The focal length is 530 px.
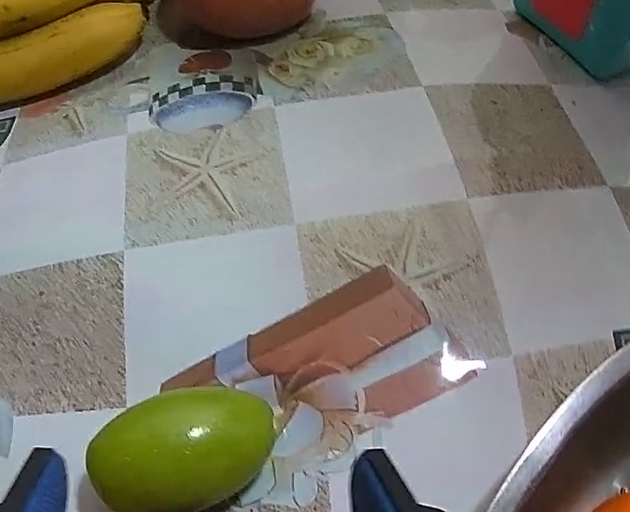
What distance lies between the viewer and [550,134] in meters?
0.214

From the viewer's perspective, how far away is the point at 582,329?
172mm

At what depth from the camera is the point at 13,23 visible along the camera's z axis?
22.1 centimetres

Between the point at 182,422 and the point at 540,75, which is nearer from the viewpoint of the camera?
the point at 182,422

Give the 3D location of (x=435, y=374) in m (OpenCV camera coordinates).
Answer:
(0.040, 0.038, 0.169)

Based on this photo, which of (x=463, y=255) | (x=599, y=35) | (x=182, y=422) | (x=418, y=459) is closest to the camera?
(x=182, y=422)

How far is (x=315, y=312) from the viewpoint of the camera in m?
0.182

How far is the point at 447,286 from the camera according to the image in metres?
0.183

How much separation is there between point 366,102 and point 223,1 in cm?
8.0

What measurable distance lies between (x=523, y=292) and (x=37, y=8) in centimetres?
25.0

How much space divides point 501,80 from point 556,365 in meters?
0.133

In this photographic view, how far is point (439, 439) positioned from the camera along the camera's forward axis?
0.159 m

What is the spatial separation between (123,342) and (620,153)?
0.740 ft

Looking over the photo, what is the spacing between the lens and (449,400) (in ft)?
0.539

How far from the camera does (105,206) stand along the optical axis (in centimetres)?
20.8

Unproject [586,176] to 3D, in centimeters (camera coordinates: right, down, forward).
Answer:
(11.6, -3.6, 20.3)

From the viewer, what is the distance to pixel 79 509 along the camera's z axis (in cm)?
15.2

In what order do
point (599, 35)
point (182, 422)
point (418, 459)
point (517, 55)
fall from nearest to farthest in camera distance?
point (182, 422), point (418, 459), point (599, 35), point (517, 55)

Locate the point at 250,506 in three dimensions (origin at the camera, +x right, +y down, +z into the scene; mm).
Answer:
(-18, 78, 152)

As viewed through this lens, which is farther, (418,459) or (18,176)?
(18,176)

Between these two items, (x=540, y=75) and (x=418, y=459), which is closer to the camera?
(x=418, y=459)

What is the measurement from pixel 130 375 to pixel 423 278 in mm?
109

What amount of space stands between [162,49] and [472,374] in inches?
8.57
